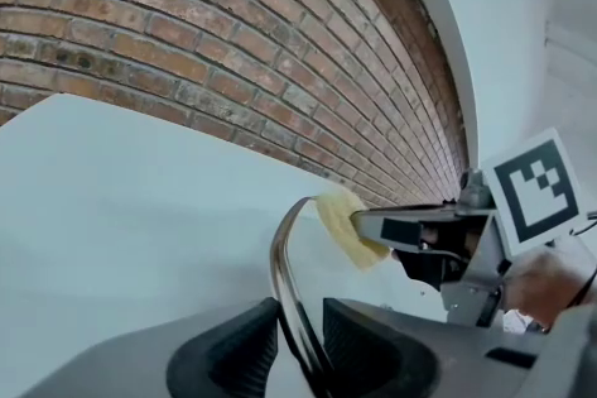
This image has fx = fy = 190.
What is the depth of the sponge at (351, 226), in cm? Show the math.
Physical span ≈ 9.1 cm
Opposite edges: (330, 194), (376, 263)
Span in pixels = √((376 − 330)² + (263 − 194)²) = 83 px
Depth = focal length × physical span ÷ span in pixels = 190 × 9.1 ÷ 83 = 20.8 cm
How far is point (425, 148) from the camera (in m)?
0.970
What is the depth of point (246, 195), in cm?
28.5
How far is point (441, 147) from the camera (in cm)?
104.5
